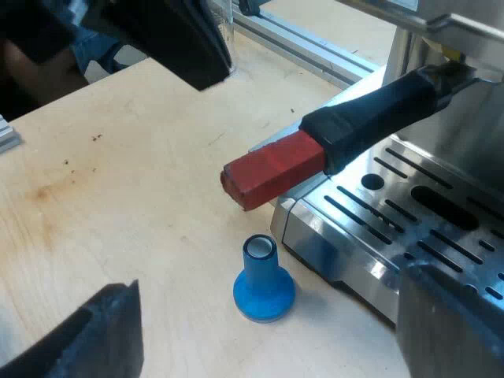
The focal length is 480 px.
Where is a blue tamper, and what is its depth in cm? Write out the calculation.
Position in the image: (263, 289)
Edges: (233, 292), (283, 268)
Span in pixels = sqrt((283 - 233)**2 + (292 - 268)**2) = 55 px
Real span ~ 4.5 cm
Distance from the camera = focal length * real span / span in pixels = 480 * 4.5 / 55 = 39.3 cm
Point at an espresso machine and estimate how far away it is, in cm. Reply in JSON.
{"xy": [419, 198], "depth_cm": 38.8}
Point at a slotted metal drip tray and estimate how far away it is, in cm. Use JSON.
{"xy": [394, 209], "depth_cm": 38.2}
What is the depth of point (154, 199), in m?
0.48
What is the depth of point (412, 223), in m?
0.37
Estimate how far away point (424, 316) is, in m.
0.10
